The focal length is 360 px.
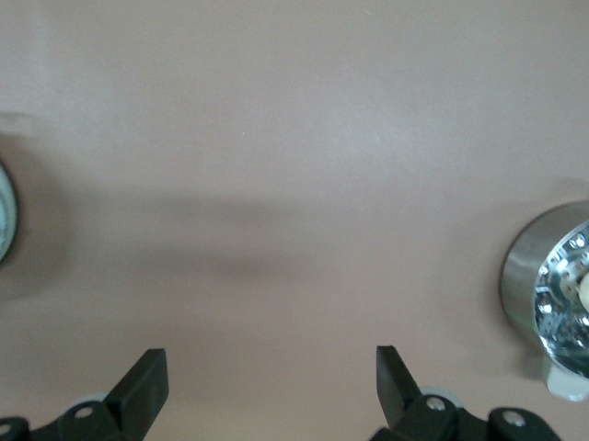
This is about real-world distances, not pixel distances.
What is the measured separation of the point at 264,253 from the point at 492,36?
0.430m

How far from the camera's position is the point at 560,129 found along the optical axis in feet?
1.584

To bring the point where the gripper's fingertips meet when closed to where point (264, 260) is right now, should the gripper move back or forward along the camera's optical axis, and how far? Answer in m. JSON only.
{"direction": "forward", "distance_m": 0.368}

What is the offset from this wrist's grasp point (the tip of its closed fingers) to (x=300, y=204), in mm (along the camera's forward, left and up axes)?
(351, -16, 85)

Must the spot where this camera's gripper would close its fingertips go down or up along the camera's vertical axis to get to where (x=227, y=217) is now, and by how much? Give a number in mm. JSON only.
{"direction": "up", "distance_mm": 67}

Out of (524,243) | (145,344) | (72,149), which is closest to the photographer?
(524,243)

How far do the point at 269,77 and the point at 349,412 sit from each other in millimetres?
520

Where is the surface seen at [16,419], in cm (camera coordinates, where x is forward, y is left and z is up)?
(10.0, 7.9, -5.6)

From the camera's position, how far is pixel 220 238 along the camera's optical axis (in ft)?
1.734

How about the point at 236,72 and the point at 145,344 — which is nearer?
the point at 236,72

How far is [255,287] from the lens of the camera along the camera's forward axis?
53.8 cm

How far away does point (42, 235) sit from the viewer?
53.7 centimetres

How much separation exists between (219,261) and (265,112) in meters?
0.227

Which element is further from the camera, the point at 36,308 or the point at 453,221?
the point at 36,308

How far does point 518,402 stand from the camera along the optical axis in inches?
21.43

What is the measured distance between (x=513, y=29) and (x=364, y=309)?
43.3 cm

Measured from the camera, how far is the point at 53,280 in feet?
1.792

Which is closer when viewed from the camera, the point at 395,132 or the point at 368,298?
the point at 395,132

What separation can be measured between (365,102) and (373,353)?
0.371m

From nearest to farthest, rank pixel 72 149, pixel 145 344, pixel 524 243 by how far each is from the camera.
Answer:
pixel 524 243, pixel 72 149, pixel 145 344

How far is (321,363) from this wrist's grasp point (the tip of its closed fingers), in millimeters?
420

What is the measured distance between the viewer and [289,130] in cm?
50.2

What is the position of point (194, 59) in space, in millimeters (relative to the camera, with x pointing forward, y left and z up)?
(490, 141, 226)

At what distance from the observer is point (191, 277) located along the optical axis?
53.8cm

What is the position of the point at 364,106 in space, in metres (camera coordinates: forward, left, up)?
(0.492, -0.094, 0.161)

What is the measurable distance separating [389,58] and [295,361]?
0.462 m

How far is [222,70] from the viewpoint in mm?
491
